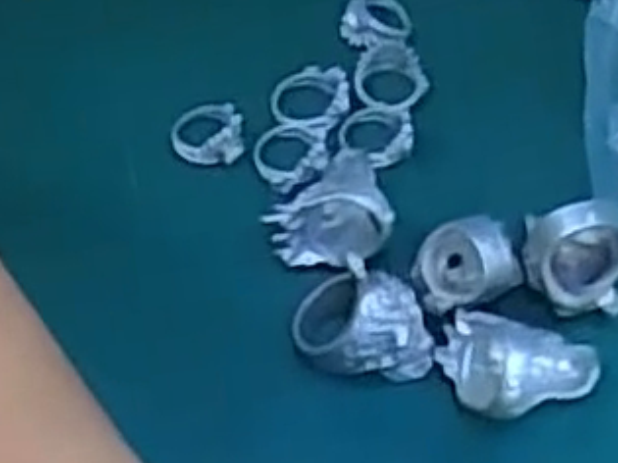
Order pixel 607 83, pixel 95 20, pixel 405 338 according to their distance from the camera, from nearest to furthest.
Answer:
pixel 405 338 → pixel 607 83 → pixel 95 20

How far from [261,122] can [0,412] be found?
161mm

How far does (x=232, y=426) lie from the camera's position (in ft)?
1.087

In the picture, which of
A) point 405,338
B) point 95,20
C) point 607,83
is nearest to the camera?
point 405,338

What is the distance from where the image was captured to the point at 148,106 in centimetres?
39.4

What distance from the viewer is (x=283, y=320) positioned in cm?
35.2

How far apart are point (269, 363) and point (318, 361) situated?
14 mm

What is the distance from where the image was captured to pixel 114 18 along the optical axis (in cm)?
41.8

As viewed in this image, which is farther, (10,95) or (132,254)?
(10,95)

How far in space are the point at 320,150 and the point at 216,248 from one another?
44 mm

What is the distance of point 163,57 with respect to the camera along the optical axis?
16.02 inches

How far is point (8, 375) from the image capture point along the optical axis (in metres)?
0.264

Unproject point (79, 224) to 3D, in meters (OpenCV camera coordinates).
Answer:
(-0.065, -0.002, 0.366)

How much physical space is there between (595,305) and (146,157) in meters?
0.137

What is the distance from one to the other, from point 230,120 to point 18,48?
7.9cm

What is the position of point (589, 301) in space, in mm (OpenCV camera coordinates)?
(75, 19, 348)

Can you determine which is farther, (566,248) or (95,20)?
(95,20)

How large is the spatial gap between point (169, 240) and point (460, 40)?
0.127m

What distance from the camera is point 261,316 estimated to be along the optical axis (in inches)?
13.89

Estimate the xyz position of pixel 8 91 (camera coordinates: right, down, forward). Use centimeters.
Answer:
(-9.4, -4.4, 40.3)

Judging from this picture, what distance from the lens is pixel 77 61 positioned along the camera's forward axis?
16.07 inches

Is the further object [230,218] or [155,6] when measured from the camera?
[155,6]

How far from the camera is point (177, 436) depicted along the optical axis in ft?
1.069
